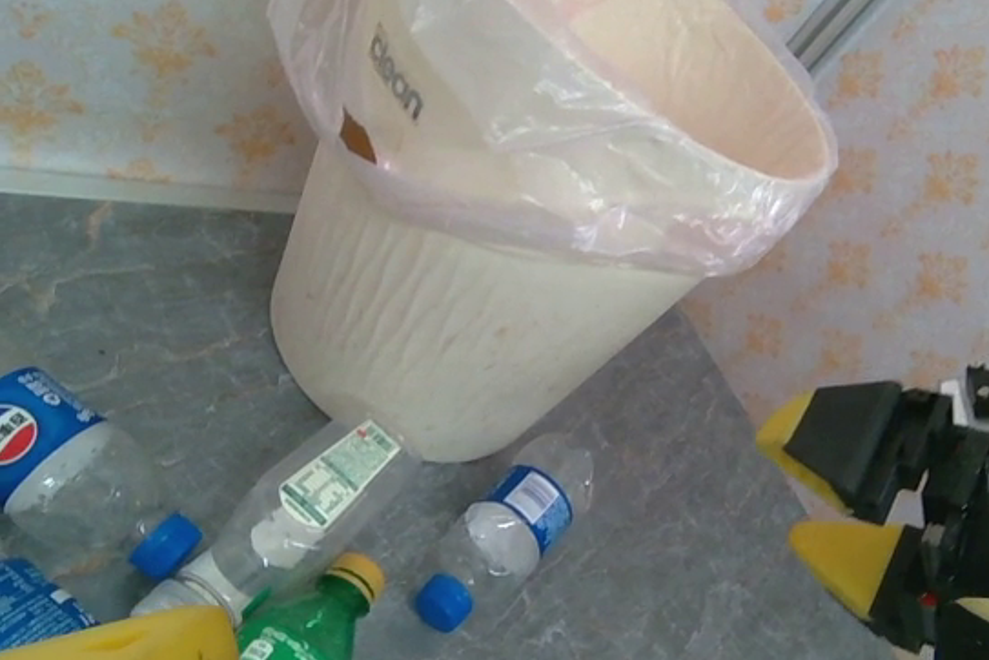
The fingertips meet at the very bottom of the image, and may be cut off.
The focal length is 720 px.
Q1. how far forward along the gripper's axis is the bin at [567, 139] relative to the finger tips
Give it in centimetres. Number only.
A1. 22.6

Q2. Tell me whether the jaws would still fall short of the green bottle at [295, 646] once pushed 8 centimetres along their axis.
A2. yes

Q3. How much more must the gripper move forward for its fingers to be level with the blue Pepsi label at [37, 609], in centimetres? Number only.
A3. 13.9

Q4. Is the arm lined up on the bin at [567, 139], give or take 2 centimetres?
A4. no

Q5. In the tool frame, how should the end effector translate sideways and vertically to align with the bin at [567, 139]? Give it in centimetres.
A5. 0.7 left, 3.2 up

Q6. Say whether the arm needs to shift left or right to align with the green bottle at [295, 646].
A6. left

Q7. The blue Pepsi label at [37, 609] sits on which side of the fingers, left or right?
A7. left

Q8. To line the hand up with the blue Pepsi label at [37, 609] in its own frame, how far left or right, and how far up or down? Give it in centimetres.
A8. 21.5 left, 13.4 down

